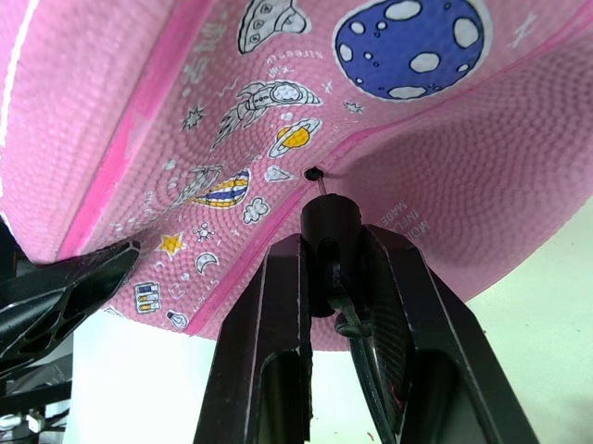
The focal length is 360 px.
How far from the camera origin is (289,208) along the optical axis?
0.401 feet

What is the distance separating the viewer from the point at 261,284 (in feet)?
0.23

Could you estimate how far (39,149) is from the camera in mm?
67

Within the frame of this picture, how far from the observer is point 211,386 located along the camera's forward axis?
57mm

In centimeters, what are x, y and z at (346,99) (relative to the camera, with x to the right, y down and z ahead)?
(1.2, -2.8, 8.6)

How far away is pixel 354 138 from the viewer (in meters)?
0.11

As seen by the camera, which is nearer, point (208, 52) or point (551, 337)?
point (208, 52)

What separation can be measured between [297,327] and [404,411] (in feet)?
0.08

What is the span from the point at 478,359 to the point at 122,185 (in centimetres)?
7.1

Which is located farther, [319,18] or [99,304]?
[99,304]

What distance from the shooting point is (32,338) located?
0.09 metres

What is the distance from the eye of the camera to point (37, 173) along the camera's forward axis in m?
0.07

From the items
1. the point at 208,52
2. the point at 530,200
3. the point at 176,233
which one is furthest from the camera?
the point at 176,233

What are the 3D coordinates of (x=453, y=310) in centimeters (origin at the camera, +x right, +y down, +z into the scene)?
(2.8, 1.6, 6.5)

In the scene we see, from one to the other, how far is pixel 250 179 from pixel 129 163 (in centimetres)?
4.8

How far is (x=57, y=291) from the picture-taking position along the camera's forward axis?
3.38 inches

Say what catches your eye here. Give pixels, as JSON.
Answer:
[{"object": "thin needle", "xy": [320, 185]}]

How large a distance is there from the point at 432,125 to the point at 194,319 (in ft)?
0.33
